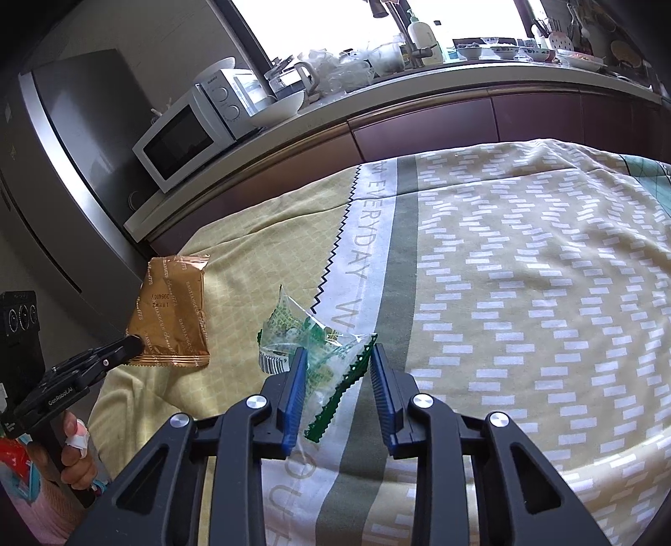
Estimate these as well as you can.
the point at (516, 156) distance from lens:
18.9 centimeters
the point at (480, 373) camera range:
10.9 centimeters
larger camera distance the point at (253, 338) or the point at (333, 334):
the point at (253, 338)
estimated depth of the point at (537, 169):
17.2 centimeters
Distance (the point at (262, 125), the point at (301, 262)):
58.9 centimeters
